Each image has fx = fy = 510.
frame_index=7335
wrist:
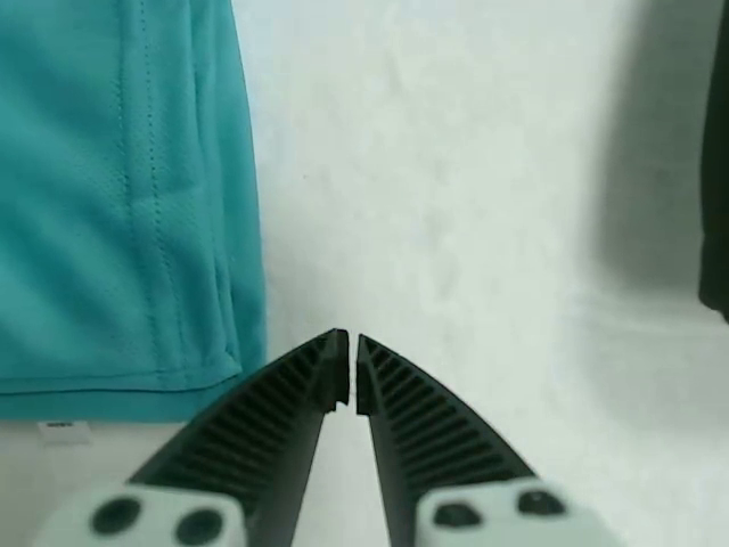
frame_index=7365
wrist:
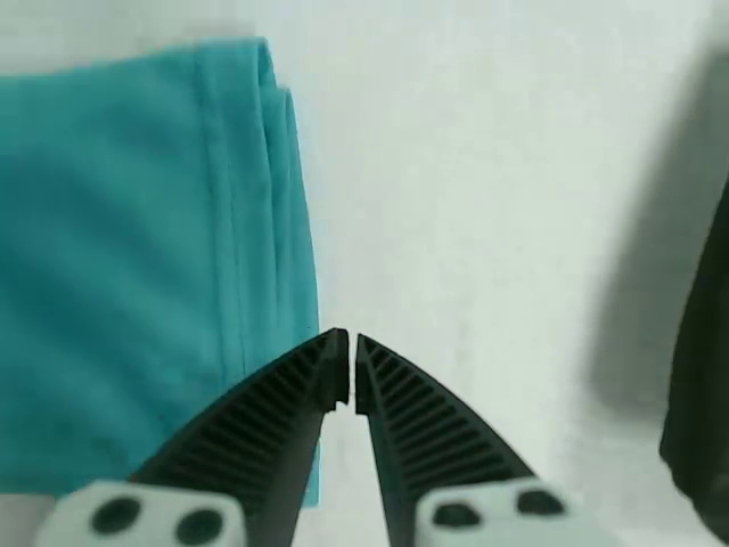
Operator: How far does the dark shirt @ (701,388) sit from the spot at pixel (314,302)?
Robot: 4.8 in
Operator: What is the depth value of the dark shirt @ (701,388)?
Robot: 5.9 in
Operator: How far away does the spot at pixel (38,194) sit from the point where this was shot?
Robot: 6.7 in
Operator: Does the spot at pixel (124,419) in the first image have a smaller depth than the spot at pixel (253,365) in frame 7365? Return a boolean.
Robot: true
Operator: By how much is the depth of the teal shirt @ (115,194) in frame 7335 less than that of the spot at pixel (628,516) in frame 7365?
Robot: 2.2 in
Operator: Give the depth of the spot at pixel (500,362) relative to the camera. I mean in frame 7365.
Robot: 7.3 in
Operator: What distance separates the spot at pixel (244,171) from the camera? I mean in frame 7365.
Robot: 6.7 in
